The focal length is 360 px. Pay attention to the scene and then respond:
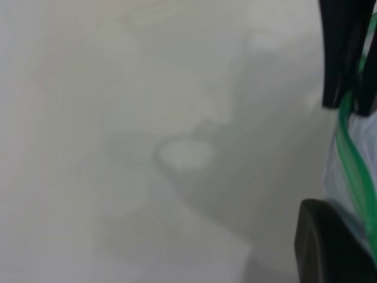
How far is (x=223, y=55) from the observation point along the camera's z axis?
379 millimetres

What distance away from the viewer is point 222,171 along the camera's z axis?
30.6cm

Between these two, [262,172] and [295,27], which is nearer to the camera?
[262,172]

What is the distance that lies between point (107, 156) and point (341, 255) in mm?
253

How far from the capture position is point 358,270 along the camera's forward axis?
8.5cm

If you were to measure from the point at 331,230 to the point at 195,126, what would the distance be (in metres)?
0.235

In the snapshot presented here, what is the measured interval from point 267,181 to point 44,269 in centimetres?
18.4

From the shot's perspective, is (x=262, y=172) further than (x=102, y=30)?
No

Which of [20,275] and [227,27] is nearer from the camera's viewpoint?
[20,275]

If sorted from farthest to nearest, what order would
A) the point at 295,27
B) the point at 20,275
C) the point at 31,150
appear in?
1. the point at 295,27
2. the point at 31,150
3. the point at 20,275

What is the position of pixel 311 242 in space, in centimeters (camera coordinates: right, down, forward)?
(3.4, 2.8, 10.4)

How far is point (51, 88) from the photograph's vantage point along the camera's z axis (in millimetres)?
363

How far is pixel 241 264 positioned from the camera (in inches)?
10.36

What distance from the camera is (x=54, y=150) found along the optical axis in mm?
322

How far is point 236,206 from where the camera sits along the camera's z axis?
0.947ft

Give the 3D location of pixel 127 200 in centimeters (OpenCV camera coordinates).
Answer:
(-5.3, 4.4, 29.4)

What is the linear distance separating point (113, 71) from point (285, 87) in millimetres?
175

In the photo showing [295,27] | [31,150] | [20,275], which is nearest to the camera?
[20,275]

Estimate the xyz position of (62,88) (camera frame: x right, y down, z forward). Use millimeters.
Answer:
(-130, -57, 362)

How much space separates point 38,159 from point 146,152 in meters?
0.094

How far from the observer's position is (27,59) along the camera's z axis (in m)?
0.385

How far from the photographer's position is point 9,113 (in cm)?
34.6
